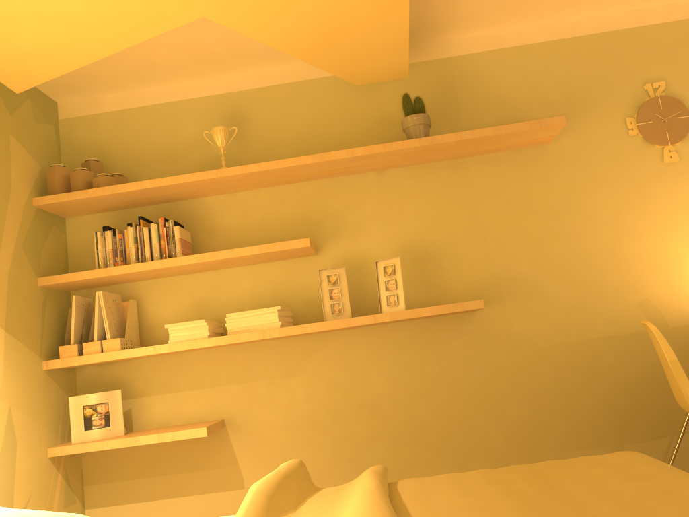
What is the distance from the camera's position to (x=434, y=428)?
294 cm

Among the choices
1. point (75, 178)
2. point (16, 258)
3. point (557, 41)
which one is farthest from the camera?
point (557, 41)

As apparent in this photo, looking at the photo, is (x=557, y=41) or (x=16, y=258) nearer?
(x=16, y=258)

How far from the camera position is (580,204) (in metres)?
3.05

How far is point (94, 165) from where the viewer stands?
123 inches

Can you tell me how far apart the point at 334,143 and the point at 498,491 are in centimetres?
210

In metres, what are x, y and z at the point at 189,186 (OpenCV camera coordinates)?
(-0.77, -0.36, 2.96)

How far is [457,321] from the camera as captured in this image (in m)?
3.01

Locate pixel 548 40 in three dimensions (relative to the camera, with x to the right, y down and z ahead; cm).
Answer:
(109, -117, 318)

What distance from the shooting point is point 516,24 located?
3.17 meters

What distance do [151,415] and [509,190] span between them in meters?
2.17

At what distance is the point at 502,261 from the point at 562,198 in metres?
0.45

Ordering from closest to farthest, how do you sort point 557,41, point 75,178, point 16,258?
point 16,258 → point 75,178 → point 557,41

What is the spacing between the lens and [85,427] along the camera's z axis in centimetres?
283

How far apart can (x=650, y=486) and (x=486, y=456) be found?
1.57 metres

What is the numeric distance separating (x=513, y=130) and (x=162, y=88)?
190 centimetres

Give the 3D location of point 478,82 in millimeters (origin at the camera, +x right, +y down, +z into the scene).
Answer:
(715, -937, 3177)

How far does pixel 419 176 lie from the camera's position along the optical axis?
10.3ft

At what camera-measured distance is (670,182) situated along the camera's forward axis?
3.03 metres

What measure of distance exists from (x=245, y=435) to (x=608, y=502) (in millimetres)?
2027

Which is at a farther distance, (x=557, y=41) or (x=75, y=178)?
(x=557, y=41)

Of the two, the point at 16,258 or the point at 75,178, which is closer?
the point at 16,258

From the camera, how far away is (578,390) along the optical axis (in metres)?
2.92
